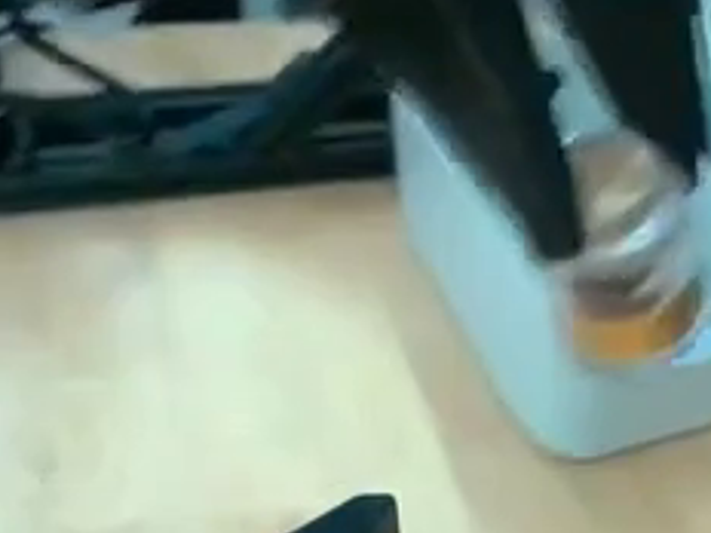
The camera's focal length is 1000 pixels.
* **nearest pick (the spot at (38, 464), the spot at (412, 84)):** the spot at (412, 84)
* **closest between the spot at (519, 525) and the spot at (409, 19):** the spot at (409, 19)
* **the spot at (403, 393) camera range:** 41.4cm
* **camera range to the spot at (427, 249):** 46.8cm
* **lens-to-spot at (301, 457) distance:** 38.7cm
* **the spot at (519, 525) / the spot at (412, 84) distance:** 19.9cm
